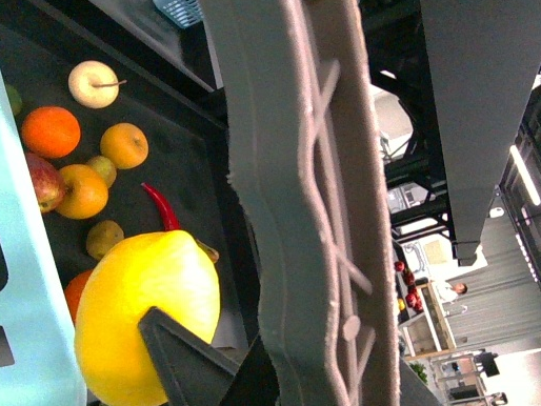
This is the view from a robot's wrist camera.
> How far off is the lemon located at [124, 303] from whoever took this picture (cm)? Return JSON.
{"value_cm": 14.4}
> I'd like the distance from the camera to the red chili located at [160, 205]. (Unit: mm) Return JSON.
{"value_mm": 811}
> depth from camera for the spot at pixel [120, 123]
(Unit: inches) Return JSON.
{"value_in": 28.9}
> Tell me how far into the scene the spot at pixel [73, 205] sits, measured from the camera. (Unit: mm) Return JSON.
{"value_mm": 588}
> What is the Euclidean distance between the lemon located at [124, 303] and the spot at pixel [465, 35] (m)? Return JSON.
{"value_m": 0.331}
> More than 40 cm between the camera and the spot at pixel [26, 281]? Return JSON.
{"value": false}
